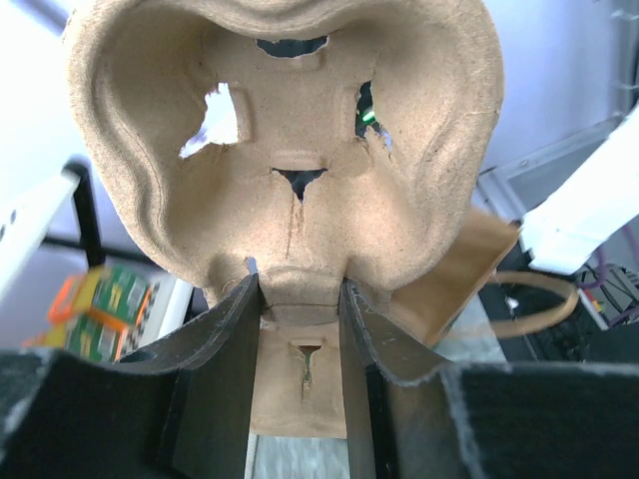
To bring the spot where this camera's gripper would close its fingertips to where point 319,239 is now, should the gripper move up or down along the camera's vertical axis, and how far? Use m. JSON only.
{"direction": "up", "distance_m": 0.019}

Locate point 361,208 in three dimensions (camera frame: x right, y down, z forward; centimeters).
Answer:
(1.5, -1.2, 13.8)

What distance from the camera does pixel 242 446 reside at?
107mm

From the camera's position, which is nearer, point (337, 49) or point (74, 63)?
point (74, 63)

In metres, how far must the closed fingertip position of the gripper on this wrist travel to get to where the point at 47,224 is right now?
0.399

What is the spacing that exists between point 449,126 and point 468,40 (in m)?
0.020

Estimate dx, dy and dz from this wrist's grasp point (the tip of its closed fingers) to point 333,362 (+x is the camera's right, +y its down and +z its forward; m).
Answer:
(0.013, 0.033, 0.015)

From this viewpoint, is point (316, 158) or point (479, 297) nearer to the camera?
point (316, 158)

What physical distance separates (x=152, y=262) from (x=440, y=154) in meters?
0.573

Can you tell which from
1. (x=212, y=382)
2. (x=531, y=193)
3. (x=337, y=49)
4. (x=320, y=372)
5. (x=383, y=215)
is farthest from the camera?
(x=531, y=193)

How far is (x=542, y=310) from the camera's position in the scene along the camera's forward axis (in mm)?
456

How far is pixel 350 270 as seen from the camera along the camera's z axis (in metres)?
0.142

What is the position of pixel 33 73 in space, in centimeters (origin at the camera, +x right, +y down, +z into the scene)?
(-39.1, -23.2, 53.1)

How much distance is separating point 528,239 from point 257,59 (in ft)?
1.268

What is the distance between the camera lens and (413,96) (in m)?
0.106

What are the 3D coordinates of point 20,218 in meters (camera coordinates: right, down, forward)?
(-0.334, -0.027, 0.433)

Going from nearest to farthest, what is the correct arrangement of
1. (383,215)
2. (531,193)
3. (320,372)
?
(383,215), (320,372), (531,193)

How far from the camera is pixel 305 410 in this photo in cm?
16.7

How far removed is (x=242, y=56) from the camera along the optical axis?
0.374 feet

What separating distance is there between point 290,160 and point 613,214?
336 mm

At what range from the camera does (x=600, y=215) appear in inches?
13.46

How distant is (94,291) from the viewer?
0.537 metres

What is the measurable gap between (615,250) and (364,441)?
0.598m

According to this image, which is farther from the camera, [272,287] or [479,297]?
[479,297]

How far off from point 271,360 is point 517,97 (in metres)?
0.636

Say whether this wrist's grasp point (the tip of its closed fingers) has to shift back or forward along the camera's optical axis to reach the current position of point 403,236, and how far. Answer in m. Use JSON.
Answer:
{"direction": "back", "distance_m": 0.020}

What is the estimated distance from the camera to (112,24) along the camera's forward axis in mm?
83
